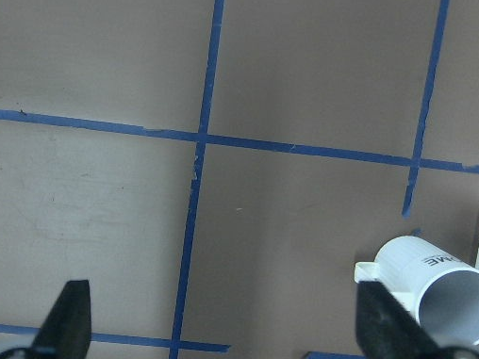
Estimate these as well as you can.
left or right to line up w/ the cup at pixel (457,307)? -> Right
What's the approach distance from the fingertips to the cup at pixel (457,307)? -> Approx. 273 millimetres
